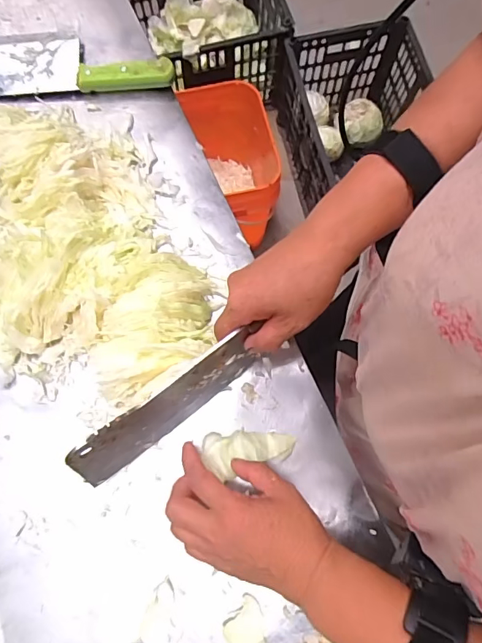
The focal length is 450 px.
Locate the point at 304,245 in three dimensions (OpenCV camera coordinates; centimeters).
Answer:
(4.6, -5.5, 33.5)

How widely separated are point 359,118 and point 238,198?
0.54m

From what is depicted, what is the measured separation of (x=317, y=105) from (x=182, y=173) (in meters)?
0.96

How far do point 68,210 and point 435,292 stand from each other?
36.2 cm

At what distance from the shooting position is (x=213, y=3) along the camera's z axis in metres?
1.35

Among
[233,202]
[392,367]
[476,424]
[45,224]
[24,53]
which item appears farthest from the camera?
[233,202]

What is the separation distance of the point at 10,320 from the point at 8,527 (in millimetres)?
194

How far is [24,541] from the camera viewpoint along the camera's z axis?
0.40 metres

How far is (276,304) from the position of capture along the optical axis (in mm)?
340

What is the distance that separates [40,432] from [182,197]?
11.34 inches

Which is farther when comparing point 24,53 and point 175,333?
point 24,53

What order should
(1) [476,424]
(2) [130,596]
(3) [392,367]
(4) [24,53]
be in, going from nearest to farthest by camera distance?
(1) [476,424]
(3) [392,367]
(2) [130,596]
(4) [24,53]

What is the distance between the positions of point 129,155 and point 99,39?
6.78 inches

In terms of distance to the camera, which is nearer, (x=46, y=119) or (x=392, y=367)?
(x=392, y=367)

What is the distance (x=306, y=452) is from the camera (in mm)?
429

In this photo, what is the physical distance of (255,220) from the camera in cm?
110.2

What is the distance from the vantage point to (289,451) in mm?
422

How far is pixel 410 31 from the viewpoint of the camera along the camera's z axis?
1219 mm

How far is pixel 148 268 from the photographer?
1.410 ft

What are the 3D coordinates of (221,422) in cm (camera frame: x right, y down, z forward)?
(-1.9, 9.9, 43.6)

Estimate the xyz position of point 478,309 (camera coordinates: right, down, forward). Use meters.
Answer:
(0.103, -0.005, 0.200)

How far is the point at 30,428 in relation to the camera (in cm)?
43.5

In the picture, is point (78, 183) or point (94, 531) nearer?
point (94, 531)
